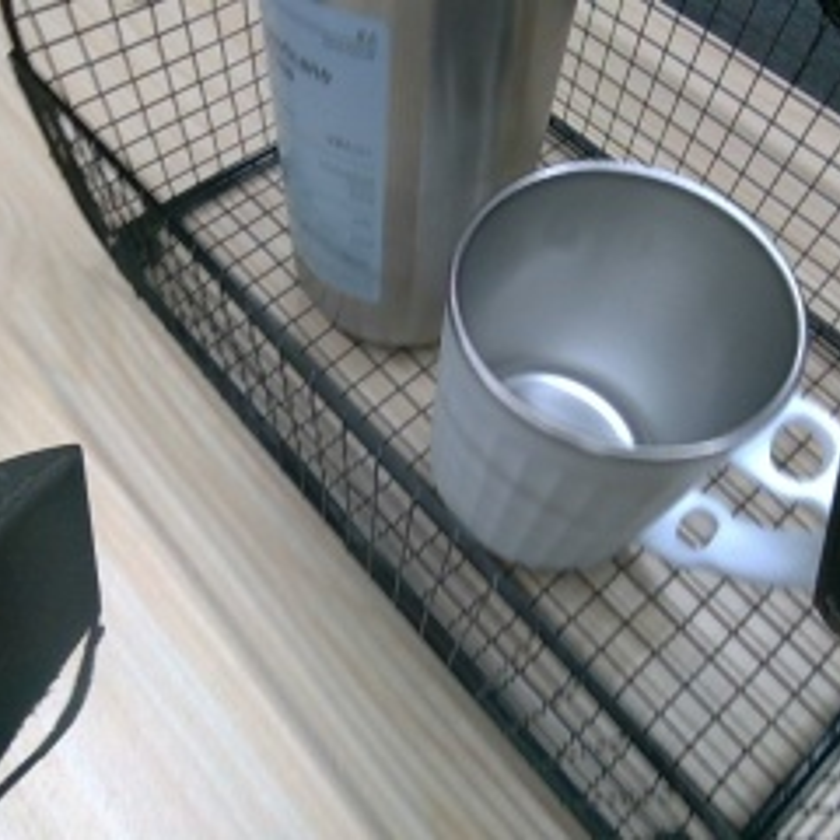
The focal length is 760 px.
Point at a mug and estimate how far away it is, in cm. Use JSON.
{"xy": [621, 341], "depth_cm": 25.0}
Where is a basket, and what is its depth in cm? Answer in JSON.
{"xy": [670, 684], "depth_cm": 24.5}
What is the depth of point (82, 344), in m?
0.306
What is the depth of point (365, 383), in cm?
29.7
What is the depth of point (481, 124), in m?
0.203
